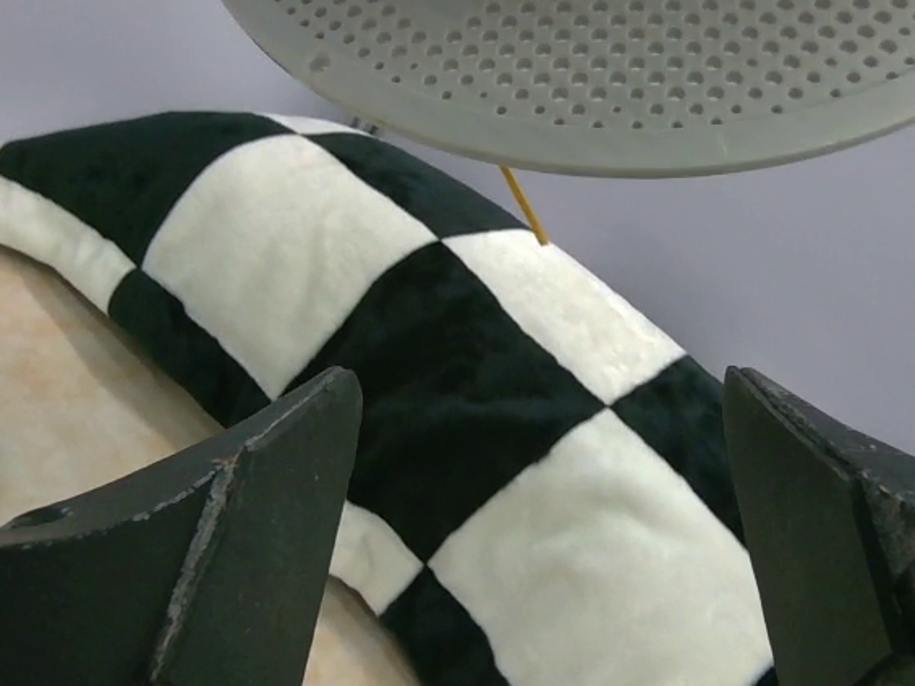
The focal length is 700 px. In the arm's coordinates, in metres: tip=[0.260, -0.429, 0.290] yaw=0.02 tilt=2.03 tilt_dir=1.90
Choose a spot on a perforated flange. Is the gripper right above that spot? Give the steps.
Perforated flange: at (651, 23)
Going straight down, the gripper lands at: (539, 388)
Error right in the picture: about -0.021 m, ignoring height (the point only appears right of the landing spot because of the viewpoint)
Error up in the picture: about -0.003 m
Picture right, in the arm's axes = (cos(yaw), sin(yaw)) = (cos(0.02), sin(0.02)) = (1.000, 0.020)
Picture up, in the arm's axes = (-sin(yaw), cos(yaw)) = (-0.020, 1.000)
Move = error right * picture right + error up * picture up = -0.021 * (1.000, 0.020) + (-0.003) * (-0.020, 1.000) = (-0.021, -0.003) m
New position = tip + move = (0.260, -0.429) + (-0.021, -0.003) = (0.239, -0.432) m
Distance to move = sqrt((-0.021)^2 + (-0.003)^2) = 0.021 m
Lined up (within 0.02 m)? 0.021 >= 0.02, so no
